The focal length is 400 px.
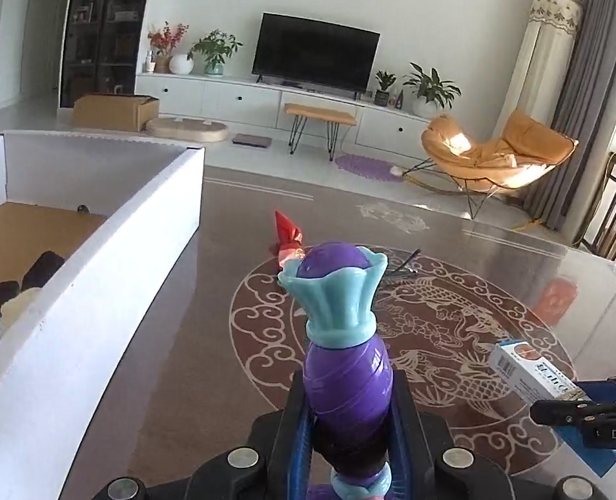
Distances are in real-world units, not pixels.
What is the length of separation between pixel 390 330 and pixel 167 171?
0.26 metres

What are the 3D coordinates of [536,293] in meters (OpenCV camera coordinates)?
(0.321, 0.057, 0.492)

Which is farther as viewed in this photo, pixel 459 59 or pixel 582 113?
pixel 459 59

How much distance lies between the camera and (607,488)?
0.705 ft

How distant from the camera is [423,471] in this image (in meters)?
0.07

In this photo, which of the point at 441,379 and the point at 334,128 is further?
the point at 334,128

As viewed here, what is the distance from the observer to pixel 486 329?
0.40 m

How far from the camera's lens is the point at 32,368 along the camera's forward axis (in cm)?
15.2

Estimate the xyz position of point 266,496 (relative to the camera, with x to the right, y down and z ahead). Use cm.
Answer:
(-0.9, 4.6, 6.5)

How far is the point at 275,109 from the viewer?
2.80 meters

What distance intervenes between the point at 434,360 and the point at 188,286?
244mm

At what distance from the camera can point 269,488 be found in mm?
66

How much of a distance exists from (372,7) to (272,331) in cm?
295.4

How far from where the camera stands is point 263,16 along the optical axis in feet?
8.72

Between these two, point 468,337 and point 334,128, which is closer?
point 468,337

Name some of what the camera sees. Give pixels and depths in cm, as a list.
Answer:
- long white cardboard bin (50, 324): 17.0 cm
- purple toy wand (347, 370): 8.8 cm
- box (531, 370): 27.1 cm

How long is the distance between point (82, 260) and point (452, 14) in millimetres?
3146

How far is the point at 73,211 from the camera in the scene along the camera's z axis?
1.495ft
